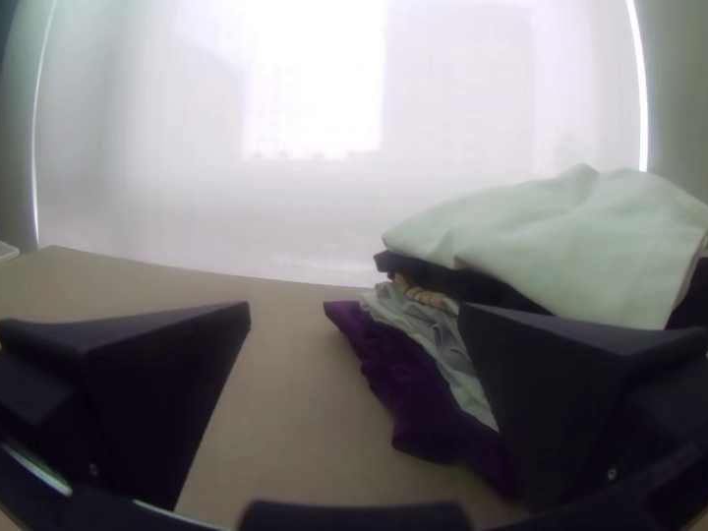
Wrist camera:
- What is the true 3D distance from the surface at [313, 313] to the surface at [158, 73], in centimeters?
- 69.9 cm
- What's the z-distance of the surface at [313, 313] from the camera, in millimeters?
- 476 mm
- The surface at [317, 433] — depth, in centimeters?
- 25.6 cm
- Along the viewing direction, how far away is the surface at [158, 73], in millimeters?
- 632 mm
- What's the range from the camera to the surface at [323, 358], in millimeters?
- 368 mm
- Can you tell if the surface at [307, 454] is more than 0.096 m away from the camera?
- yes
